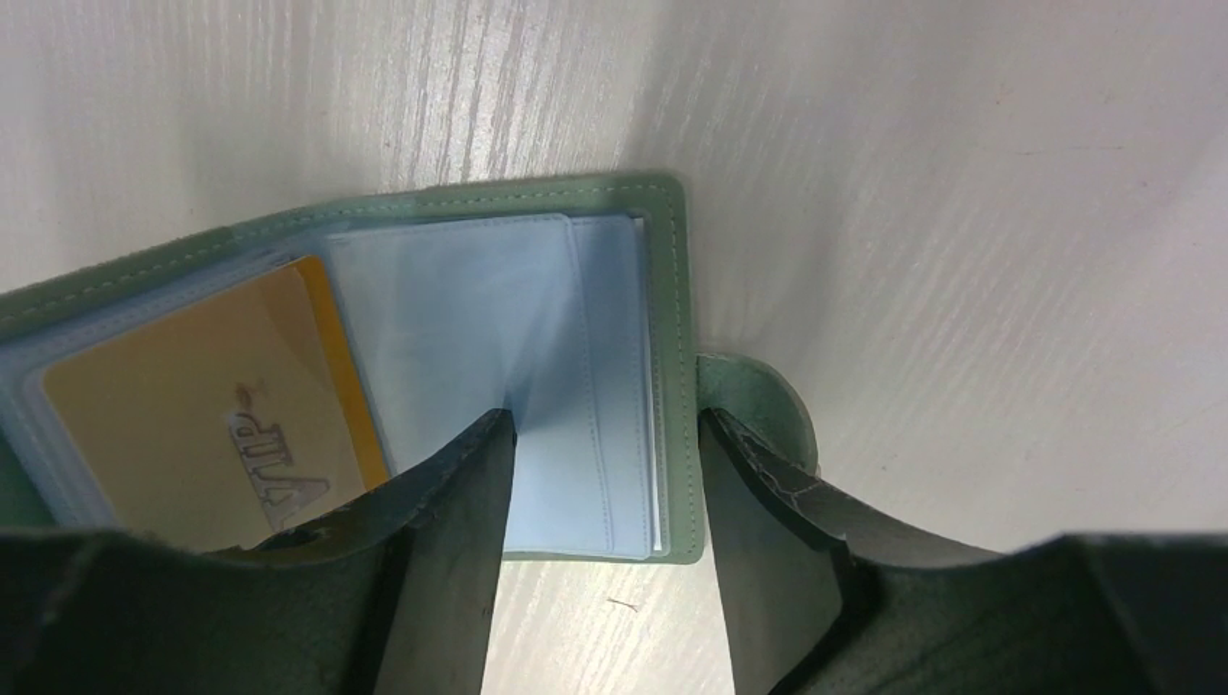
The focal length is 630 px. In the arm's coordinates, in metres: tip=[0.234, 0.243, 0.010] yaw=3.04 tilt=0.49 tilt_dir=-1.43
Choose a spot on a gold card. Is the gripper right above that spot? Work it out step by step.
Gold card: pixel (210, 406)
Where the gripper would land: (605, 417)
Offset right in the image: about -0.066 m
Offset up in the image: about 0.020 m
Image right, in the arm's axes = (cos(yaw), sin(yaw)) = (cos(3.04), sin(3.04)) = (-0.995, 0.101)
Image up, in the arm's axes = (-sin(yaw), cos(yaw)) = (-0.101, -0.995)
Move = offset right * image right + offset up * image up = -0.066 * (-0.995, 0.101) + 0.020 * (-0.101, -0.995) = (0.064, -0.027) m
Goal = tip + move = (0.234, 0.243) + (0.064, -0.027) = (0.298, 0.216) m
Length of the move = sqrt(0.064^2 + (-0.027)^2) = 0.069 m
Lined up (within 0.02 m)? 0.069 >= 0.02, so no
